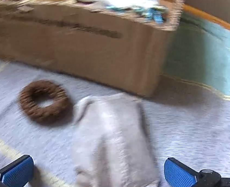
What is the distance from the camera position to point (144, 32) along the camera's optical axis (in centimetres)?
13.7

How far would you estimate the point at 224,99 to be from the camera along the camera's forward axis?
19.9cm

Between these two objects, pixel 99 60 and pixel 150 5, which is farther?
pixel 150 5

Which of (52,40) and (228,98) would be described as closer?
(52,40)

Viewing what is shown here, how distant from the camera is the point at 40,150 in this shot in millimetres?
146

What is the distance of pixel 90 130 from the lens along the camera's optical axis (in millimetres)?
138

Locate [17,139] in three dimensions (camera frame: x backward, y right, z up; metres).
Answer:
(-0.150, -0.080, -0.037)

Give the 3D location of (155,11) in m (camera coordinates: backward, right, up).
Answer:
(-0.238, 0.052, 0.103)

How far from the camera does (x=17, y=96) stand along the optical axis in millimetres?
178

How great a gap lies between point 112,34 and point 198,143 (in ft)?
0.375

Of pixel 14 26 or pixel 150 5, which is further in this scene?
pixel 150 5

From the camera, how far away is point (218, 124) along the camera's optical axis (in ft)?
0.576

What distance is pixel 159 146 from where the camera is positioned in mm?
157

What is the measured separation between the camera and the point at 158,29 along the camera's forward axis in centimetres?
13.2

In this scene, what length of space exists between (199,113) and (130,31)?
10.2 centimetres

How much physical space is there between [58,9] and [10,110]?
0.099 m

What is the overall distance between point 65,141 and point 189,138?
105mm

